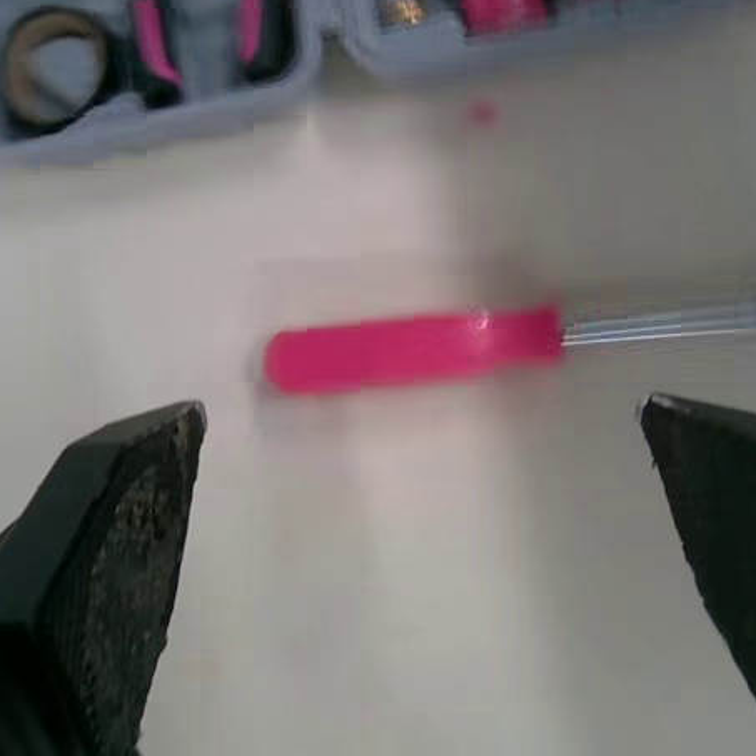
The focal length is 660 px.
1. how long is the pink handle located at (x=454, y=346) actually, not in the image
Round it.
The true length of the pink handle located at (x=454, y=346), not its pixel size, is 3 inches.
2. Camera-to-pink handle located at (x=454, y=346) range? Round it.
As far as I can tell, the pink handle located at (x=454, y=346) is 7 inches from the camera.
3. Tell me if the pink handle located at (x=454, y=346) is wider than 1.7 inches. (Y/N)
N
